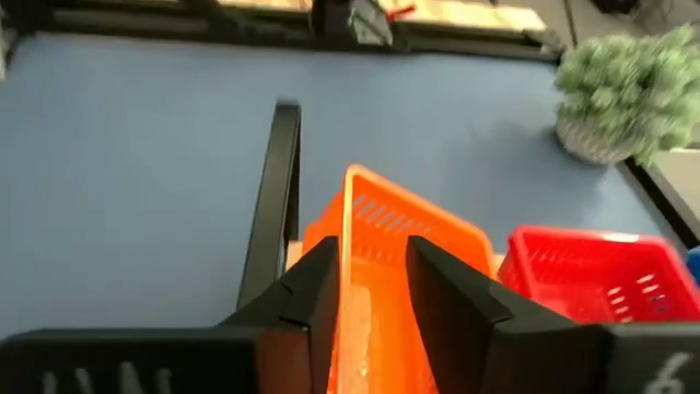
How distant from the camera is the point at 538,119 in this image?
46.6 cm

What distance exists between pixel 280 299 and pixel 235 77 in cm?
41.9

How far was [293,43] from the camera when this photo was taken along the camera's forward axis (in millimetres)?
473

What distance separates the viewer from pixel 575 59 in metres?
0.378

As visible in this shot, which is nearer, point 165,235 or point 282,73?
point 165,235

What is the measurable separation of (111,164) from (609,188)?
0.535m

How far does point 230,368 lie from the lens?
3.6cm

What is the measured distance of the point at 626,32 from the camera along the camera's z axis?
8.699 ft

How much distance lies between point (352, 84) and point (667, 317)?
14.71 inches

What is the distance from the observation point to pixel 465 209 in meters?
0.365

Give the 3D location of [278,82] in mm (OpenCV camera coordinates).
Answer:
(-87, -139, 435)

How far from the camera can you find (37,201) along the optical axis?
11.91 inches

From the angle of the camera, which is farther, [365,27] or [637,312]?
[365,27]

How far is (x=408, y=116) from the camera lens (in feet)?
1.423

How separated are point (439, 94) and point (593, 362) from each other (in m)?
0.463

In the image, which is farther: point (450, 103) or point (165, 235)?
point (450, 103)

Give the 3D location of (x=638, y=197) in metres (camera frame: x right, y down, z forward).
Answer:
(0.335, 0.002, 0.409)

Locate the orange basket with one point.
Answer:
(376, 257)
